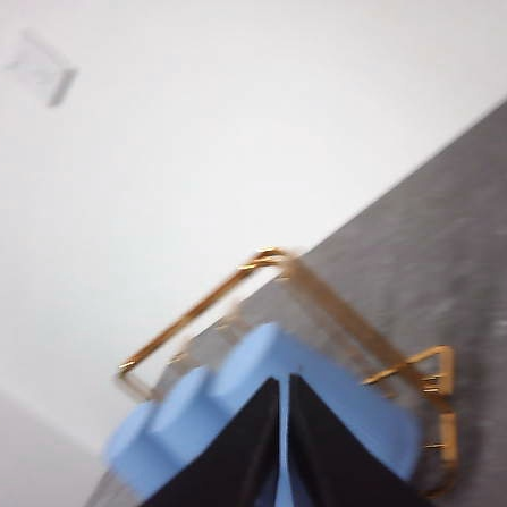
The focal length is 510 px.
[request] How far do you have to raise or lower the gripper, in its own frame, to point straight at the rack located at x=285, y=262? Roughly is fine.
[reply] down 4 cm
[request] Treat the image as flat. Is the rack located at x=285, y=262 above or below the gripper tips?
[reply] above
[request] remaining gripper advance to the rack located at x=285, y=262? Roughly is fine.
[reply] about 20 cm
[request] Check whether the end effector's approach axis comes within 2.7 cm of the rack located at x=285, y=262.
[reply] no
